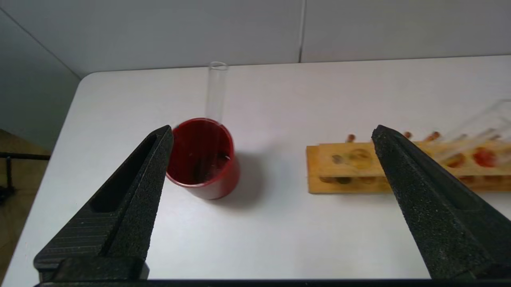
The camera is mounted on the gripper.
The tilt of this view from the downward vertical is 25 deg.
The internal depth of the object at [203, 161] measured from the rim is 93 mm.
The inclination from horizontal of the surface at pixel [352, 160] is 4 deg.
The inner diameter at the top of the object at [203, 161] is 76 mm.
